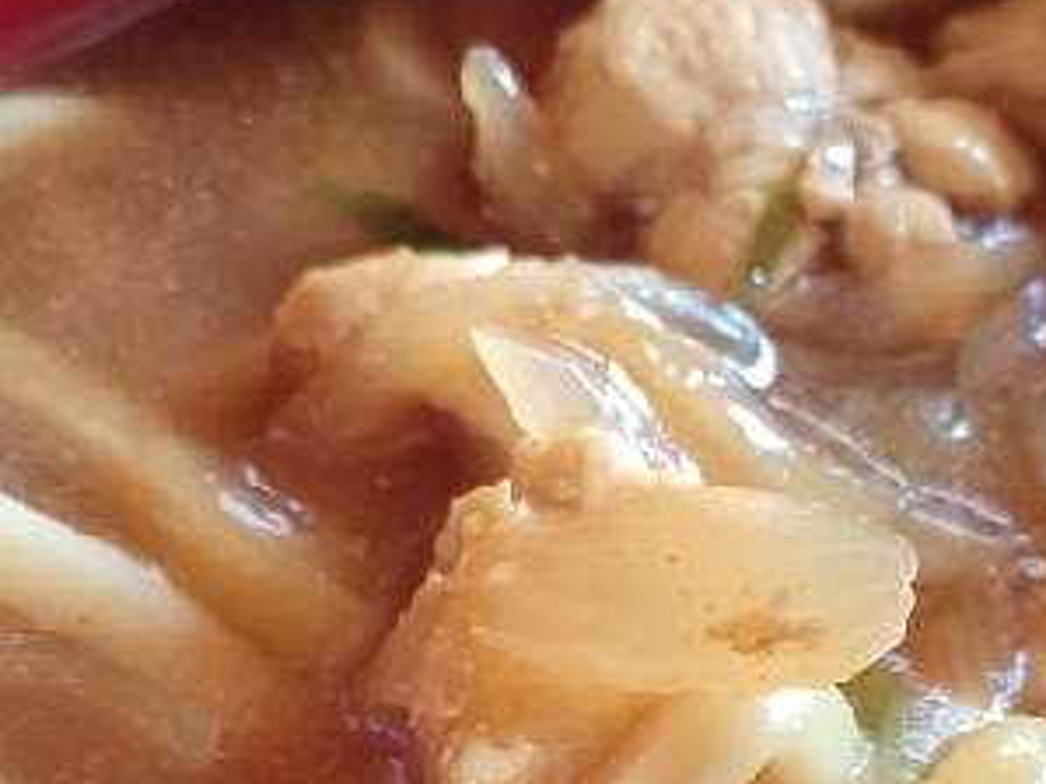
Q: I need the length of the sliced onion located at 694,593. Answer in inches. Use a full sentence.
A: Lengthwise, the sliced onion located at 694,593 comes in at around 1.4 inches.
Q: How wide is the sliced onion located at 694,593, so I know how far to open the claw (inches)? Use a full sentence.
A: Measured across, the sliced onion located at 694,593 comes to 0.7 inches.
